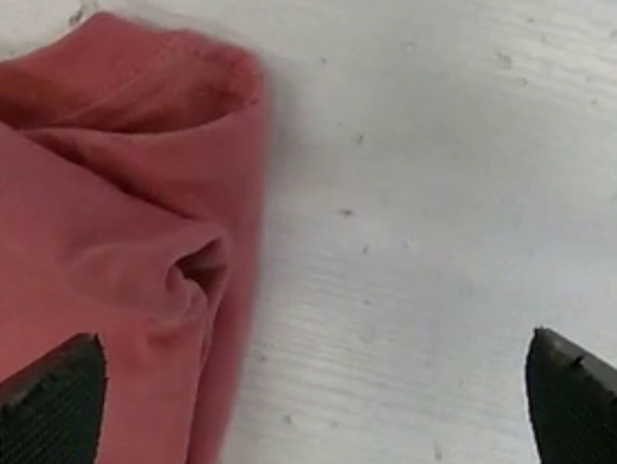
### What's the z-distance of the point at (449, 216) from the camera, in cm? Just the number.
23.1

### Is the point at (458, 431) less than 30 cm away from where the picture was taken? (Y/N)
Y

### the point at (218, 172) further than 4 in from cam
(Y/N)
Y

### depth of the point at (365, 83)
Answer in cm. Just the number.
22.5

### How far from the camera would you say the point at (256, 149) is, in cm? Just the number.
21.9

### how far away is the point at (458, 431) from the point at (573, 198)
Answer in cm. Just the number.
7.3

